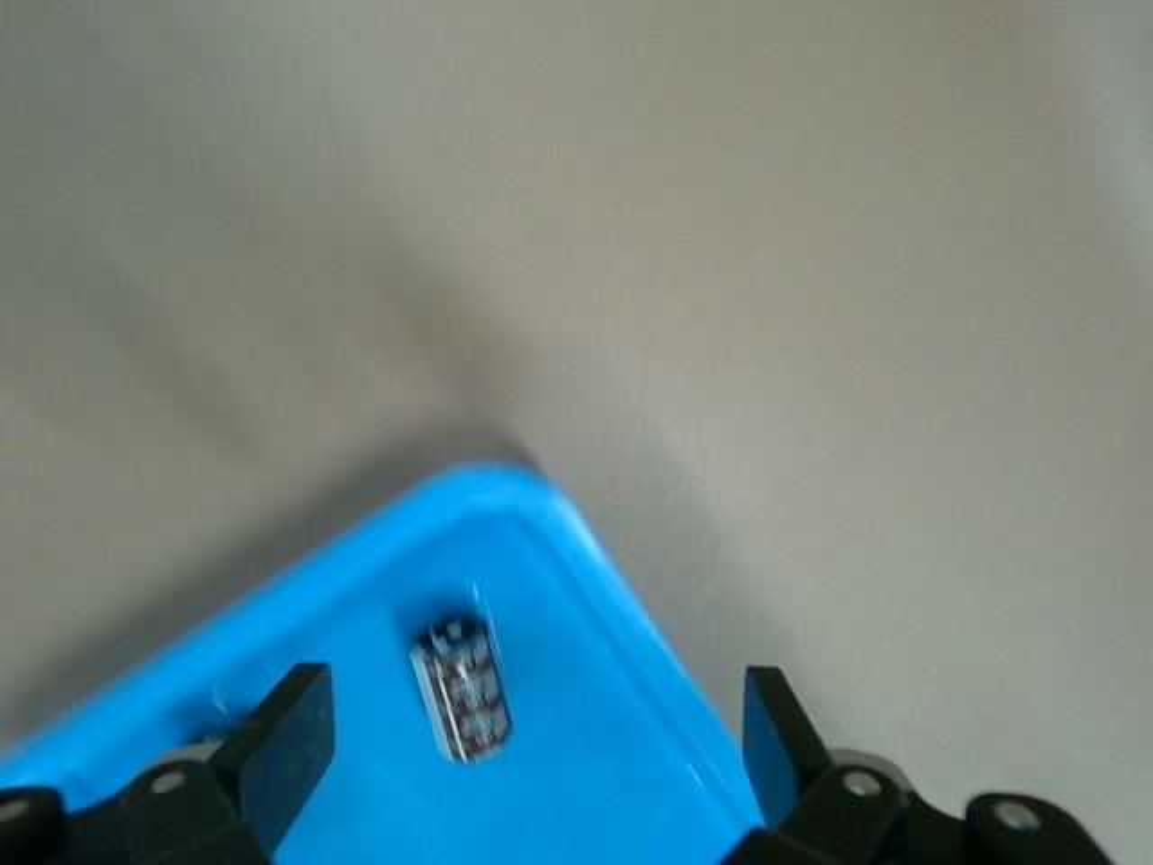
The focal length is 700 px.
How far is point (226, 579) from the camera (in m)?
0.26
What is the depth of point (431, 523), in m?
0.23
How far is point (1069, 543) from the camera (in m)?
0.31
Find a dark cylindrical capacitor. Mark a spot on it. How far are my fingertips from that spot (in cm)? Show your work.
Where the fingertips would meet: pixel (538, 704), depth ~ 16.4 cm
Dark cylindrical capacitor: pixel (454, 658), depth ~ 24.8 cm
Ahead = object depth - fingertip depth = 24.8 - 16.4 = 8.4 cm
Right of the fingertips ~ -3.5 cm
Down from the fingertips ~ 1.5 cm
Total distance = sqrt(ahead**2 + right**2 + down**2) = sqrt(8.4**2 + (-3.5)**2 + 1.5**2) = 9.2 cm
